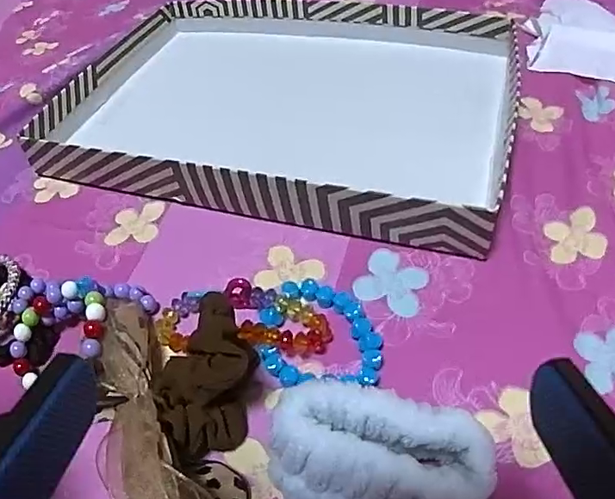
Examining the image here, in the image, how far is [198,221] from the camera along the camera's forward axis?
313 mm

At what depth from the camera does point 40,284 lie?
0.889 ft

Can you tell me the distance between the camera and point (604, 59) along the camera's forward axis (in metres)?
0.362

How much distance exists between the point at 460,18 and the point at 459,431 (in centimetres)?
33.8

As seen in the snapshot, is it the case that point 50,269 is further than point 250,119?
No

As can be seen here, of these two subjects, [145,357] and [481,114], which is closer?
[145,357]

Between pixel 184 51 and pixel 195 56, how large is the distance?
0.064ft

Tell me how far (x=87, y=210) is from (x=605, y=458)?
33.0 cm

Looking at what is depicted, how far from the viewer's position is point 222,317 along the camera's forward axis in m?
0.218

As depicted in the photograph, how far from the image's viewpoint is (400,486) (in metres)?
0.162

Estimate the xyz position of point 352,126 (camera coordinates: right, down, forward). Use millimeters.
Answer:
(31, -85, 355)

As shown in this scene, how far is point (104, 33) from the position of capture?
1.744 ft

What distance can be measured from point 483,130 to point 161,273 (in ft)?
0.745

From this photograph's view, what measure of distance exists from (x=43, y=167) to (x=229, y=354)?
23.9cm

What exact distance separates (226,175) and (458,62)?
230mm

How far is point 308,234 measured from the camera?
0.968 feet

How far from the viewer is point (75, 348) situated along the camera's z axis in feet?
0.849

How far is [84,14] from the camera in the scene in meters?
0.592

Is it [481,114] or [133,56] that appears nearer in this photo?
[481,114]

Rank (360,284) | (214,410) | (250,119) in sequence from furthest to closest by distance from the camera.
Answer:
(250,119) → (360,284) → (214,410)

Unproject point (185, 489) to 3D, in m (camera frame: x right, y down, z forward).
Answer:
(-0.044, 0.088, 0.176)

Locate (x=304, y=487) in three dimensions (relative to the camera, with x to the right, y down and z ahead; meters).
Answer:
(-0.001, 0.087, 0.179)

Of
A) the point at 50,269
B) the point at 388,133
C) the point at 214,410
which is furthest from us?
the point at 388,133
